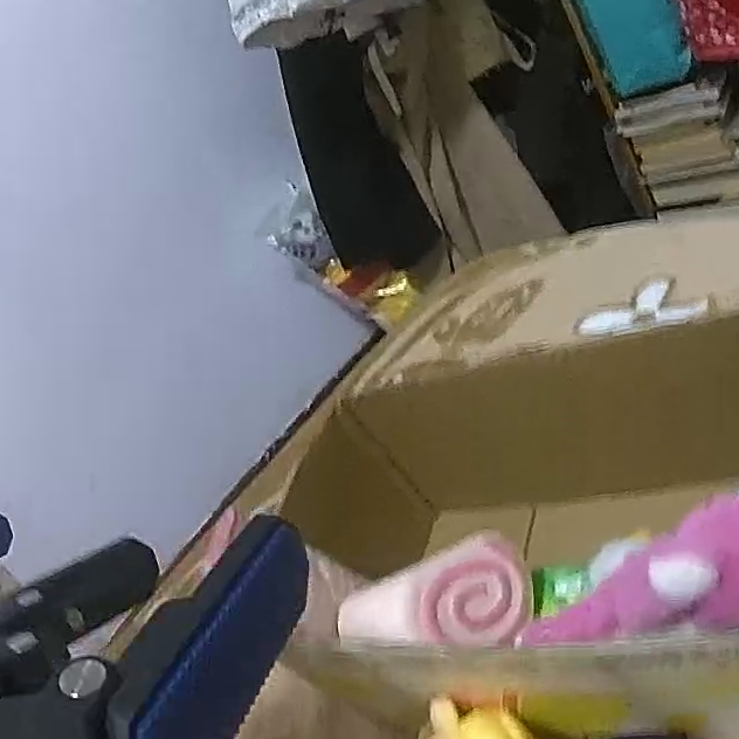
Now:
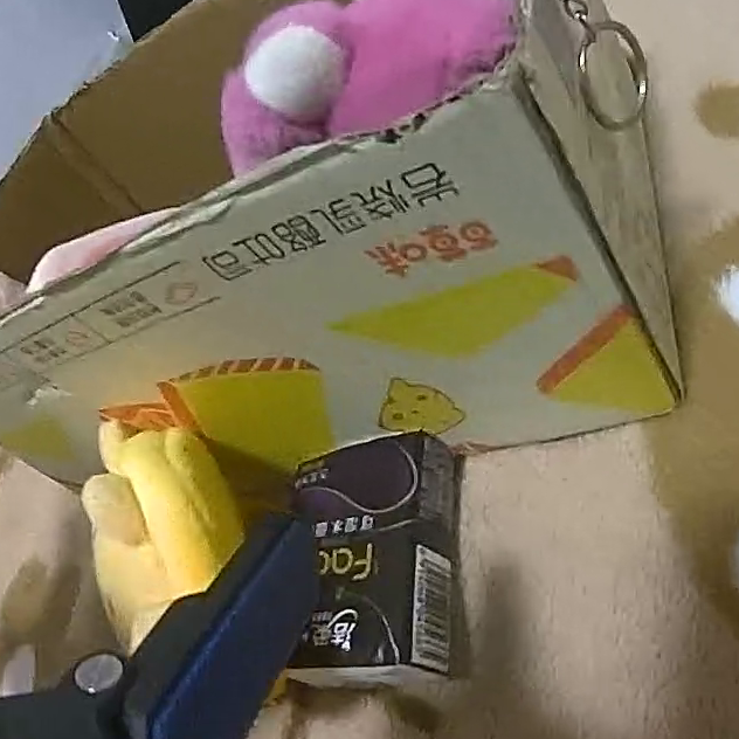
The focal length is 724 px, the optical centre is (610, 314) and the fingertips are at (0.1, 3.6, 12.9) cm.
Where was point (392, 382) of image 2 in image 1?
[678, 713]
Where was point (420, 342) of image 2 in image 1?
[709, 698]
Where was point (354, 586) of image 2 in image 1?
out of view
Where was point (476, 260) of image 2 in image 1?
out of view
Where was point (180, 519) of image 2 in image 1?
out of view
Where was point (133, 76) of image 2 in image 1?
[432, 398]
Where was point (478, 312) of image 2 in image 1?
out of view
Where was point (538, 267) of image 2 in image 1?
out of view
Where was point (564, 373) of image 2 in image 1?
out of view
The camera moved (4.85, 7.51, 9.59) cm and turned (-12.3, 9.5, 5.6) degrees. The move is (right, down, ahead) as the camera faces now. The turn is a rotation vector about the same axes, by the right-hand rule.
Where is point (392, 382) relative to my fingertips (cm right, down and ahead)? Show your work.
In image 1: (678, 713)
Lens distortion: too large to triangulate
Depth: about 16.9 cm
Right of the camera: about -5.3 cm
Down from the camera: about 1.6 cm
Offset = (right, down, depth) - fingertips = (-5.3, 1.6, 16.9) - (0.1, 3.6, 12.9) = (-5.4, -2.0, 4.0) cm
Between the fingers? no
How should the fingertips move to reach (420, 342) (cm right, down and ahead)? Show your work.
In image 1: (709, 698)
Lens distortion: too large to triangulate
Depth: about 15.7 cm
Right of the camera = (x - centre x) * depth / focal length = (420 - 610) * 15.7 / 724 = -4.1 cm
Down from the camera = (y - centre y) * depth / focal length = (342 - 314) * 15.7 / 724 = 0.6 cm
Offset = (right, down, depth) - fingertips = (-4.1, 0.6, 15.7) - (0.1, 3.6, 12.9) = (-4.2, -3.0, 2.8) cm
Between the fingers? no
